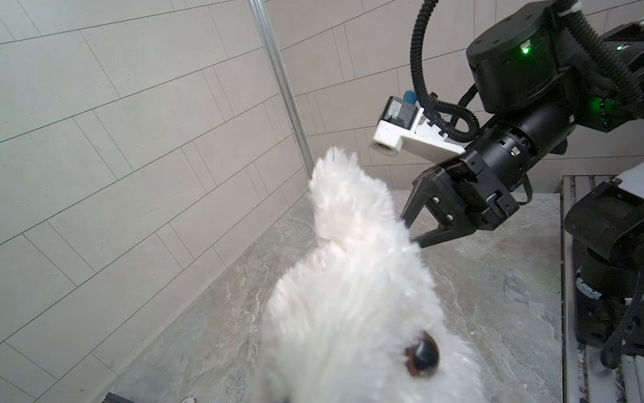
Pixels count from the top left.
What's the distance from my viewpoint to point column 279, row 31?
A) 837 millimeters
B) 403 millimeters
A)
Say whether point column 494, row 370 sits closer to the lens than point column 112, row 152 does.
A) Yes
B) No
A)
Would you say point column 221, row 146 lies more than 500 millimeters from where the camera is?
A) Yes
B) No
A)
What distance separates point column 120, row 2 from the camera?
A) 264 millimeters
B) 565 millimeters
B)
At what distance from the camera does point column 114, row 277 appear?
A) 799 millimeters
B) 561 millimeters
B)
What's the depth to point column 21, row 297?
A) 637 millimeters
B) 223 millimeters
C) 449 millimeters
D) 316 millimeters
C)
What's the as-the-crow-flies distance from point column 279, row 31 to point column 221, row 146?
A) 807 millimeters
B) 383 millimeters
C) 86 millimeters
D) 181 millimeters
B)
